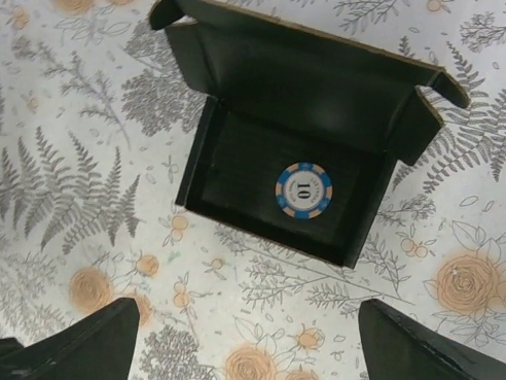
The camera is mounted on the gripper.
Depth to the box @ (320, 113), please. Measure in inches.
=> 11 inches
Does the blue poker chip @ (304, 190) fit in 2.4 inches of space side to side? True or false?
=> True
